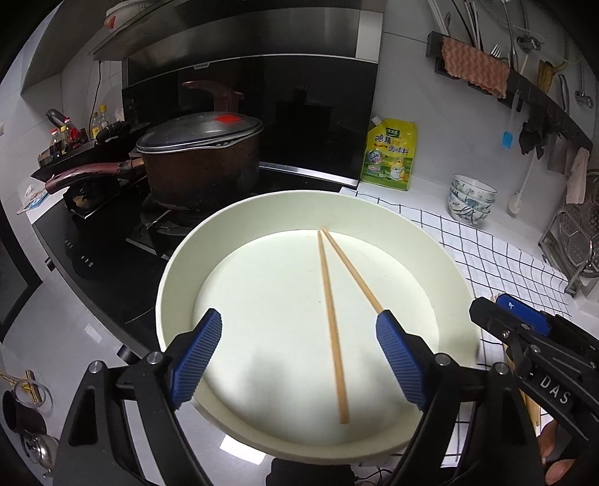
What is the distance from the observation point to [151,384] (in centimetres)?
5.5

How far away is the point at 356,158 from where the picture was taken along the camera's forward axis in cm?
48.0

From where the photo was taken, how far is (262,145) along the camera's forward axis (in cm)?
53.2

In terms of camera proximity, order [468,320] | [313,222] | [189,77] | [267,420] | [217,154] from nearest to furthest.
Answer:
1. [267,420]
2. [468,320]
3. [217,154]
4. [313,222]
5. [189,77]

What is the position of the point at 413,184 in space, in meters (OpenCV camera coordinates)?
(0.298, -0.172, 0.527)

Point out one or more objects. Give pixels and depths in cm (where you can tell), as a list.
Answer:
- lidded brown pot [202,164]: 23.9 cm
- wide cream basin [261,203]: 27.4 cm
- metal rack [577,239]
- yellow seasoning pouch [389,155]: 49.4 cm
- wall rail [524,86]

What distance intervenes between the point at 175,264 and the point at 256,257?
107mm

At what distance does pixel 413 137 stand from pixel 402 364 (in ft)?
1.81

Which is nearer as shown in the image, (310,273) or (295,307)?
(295,307)

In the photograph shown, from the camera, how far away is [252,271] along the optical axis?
0.25 metres

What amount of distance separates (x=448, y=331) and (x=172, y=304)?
26.1 cm

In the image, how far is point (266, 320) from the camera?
0.688ft

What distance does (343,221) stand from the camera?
306 millimetres

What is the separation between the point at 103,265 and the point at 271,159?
45.1cm

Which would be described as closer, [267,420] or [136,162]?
[267,420]

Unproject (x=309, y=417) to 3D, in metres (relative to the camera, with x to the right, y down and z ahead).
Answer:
(0.008, 0.128, 0.143)

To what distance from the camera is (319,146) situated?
0.49 m

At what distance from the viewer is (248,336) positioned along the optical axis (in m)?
0.20
